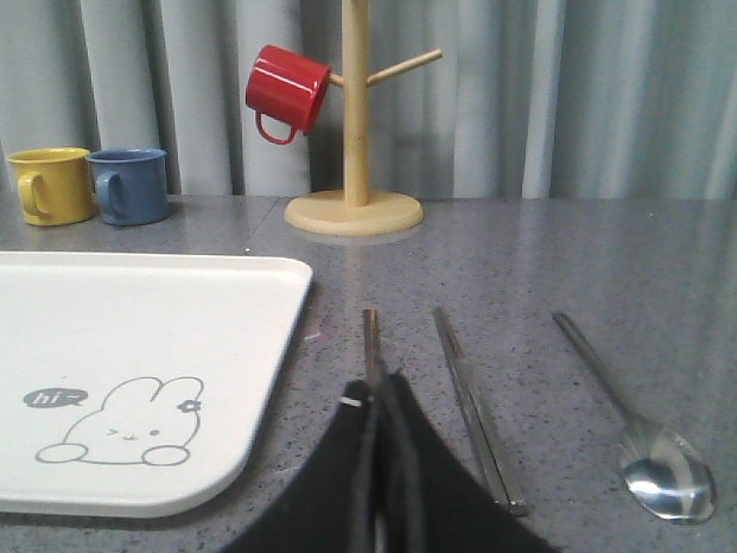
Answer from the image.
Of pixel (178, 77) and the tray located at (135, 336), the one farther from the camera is pixel (178, 77).
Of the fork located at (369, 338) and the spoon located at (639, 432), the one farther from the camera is the fork.
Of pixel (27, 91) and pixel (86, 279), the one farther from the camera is pixel (27, 91).
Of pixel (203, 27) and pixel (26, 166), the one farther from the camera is pixel (203, 27).
